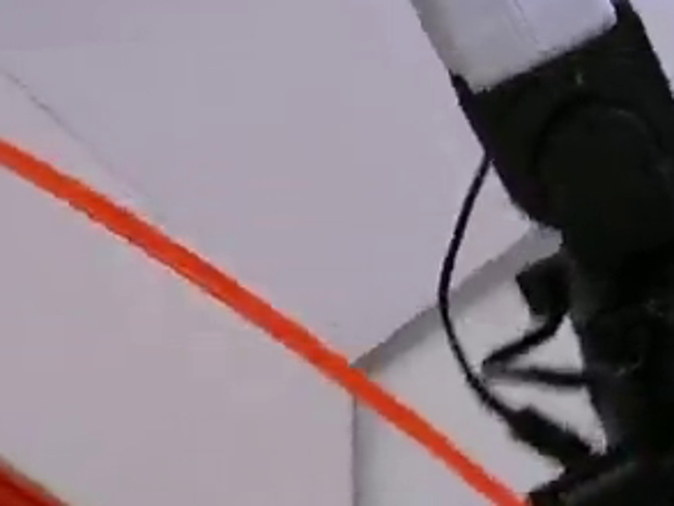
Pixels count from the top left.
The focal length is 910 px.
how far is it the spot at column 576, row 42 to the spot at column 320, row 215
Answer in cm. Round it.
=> Roughly 64 cm.
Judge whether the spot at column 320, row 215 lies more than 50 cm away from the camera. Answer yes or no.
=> yes
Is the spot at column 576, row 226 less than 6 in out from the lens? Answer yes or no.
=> no
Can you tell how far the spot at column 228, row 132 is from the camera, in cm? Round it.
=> 86 cm.
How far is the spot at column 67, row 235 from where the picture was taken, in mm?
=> About 747 mm from the camera.
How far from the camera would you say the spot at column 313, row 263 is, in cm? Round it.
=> Looks like 94 cm.
